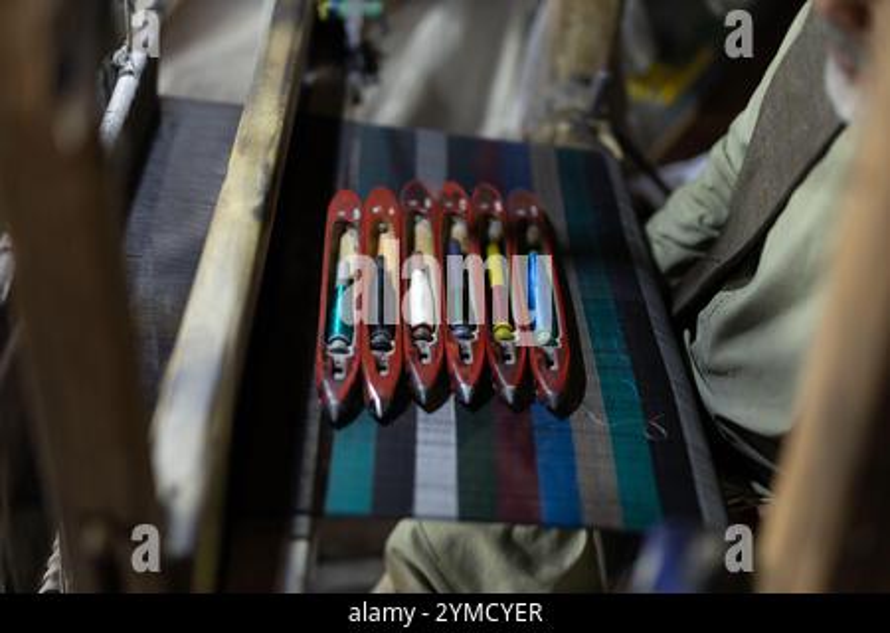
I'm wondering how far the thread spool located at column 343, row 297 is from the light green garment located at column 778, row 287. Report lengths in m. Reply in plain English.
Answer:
The Euclidean distance from the light green garment located at column 778, row 287 to the thread spool located at column 343, row 297 measures 0.45 m.
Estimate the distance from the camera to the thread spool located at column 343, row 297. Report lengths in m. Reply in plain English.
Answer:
By my estimate, the thread spool located at column 343, row 297 is 1.64 m from the camera.
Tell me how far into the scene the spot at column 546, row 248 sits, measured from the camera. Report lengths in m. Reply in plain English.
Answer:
In camera coordinates, the spot at column 546, row 248 has a depth of 1.77 m.
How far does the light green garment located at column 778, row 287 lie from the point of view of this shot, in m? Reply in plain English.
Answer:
From where the picture was taken, the light green garment located at column 778, row 287 is about 1.55 m away.
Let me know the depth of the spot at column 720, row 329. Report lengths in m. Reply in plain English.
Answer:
By my estimate, the spot at column 720, row 329 is 1.65 m from the camera.
